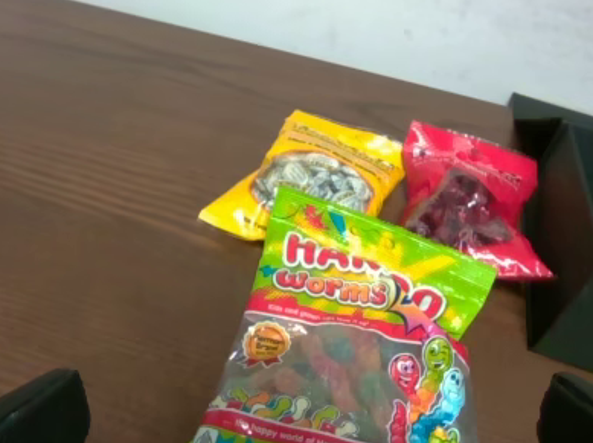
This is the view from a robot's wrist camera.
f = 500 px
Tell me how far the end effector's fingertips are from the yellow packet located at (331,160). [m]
0.290 m, roughly.
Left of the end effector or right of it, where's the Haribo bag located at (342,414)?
It's right for the Haribo bag located at (342,414).
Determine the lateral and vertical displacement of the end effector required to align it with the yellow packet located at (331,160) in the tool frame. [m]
It's 0.016 m to the right and 0.050 m down.
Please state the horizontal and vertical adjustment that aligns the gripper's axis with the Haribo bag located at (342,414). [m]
The sideways and vertical offset from the gripper's axis to the Haribo bag located at (342,414) is 0.016 m to the right and 0.112 m down.
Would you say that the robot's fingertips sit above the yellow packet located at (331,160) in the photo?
No.
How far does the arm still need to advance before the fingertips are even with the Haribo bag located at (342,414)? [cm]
The Haribo bag located at (342,414): 10.0 cm.
